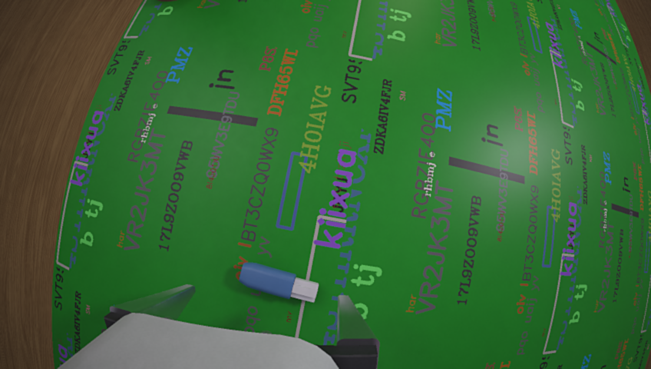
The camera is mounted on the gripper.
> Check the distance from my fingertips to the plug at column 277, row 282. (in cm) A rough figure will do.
3 cm
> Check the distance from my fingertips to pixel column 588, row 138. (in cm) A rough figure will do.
33 cm
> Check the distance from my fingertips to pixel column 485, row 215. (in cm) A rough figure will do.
16 cm
